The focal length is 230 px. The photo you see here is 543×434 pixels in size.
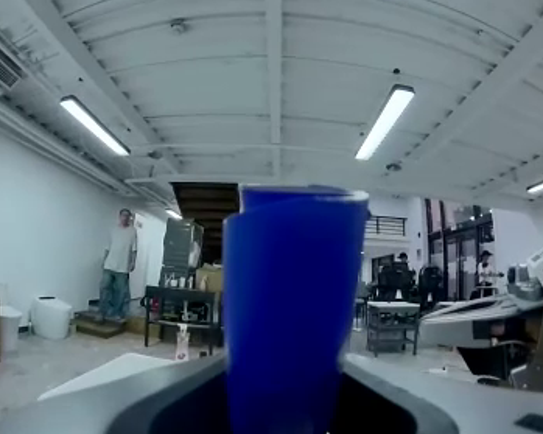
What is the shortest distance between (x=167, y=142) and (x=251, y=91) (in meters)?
1.605

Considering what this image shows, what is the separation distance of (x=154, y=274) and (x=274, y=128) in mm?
4722

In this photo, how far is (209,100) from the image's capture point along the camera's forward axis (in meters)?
2.371

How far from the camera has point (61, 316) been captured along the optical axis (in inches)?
91.68

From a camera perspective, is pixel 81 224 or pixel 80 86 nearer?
pixel 80 86

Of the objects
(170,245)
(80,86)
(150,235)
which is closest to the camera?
(80,86)

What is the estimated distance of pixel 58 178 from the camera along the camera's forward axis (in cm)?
287.7

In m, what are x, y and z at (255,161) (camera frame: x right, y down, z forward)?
(-0.242, -0.878, 3.639)

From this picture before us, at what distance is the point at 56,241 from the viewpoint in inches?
111.93

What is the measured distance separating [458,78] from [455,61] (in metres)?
0.218

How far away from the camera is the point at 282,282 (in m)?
0.060

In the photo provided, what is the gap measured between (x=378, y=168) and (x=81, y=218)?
4990 mm

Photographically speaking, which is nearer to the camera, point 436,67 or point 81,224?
point 436,67

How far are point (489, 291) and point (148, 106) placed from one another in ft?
22.425

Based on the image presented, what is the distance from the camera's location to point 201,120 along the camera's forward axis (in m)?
2.723

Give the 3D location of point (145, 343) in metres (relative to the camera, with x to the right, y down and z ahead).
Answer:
(-1.724, 1.677, 2.685)

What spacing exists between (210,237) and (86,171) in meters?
2.684

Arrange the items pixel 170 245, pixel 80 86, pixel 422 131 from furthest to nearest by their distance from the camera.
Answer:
pixel 170 245
pixel 422 131
pixel 80 86

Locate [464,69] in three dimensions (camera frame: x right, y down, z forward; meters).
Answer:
(1.632, -1.317, 1.519)

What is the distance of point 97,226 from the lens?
3.770 m

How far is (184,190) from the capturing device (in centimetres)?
429.3

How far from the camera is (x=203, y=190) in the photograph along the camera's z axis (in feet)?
14.105

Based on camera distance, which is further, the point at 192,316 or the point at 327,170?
the point at 327,170
